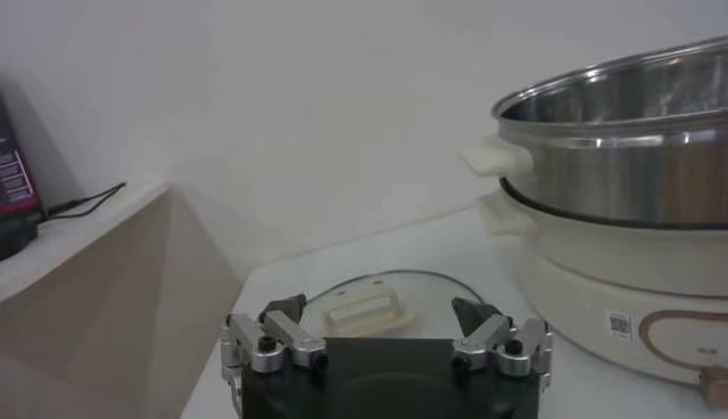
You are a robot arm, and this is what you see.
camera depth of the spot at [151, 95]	59 centimeters
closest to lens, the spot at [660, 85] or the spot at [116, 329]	the spot at [660, 85]
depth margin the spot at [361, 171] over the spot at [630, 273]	38 centimeters
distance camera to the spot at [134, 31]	56 centimeters
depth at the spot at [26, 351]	74 centimeters
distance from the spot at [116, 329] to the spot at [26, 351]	19 centimeters
